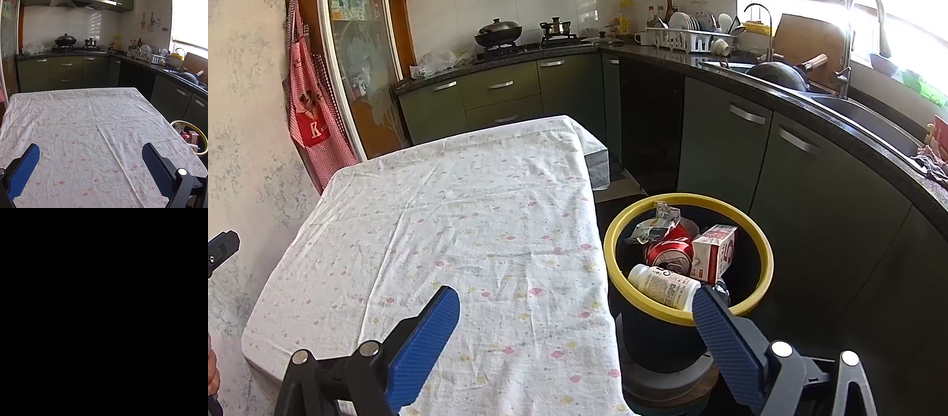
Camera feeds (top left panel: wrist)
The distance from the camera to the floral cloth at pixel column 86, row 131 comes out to 1.2 feet.
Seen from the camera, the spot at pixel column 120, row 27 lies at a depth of 6.8 feet.
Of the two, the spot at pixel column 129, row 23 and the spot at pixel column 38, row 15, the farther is the spot at pixel column 129, row 23.
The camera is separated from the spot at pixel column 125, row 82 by 5.0 feet.
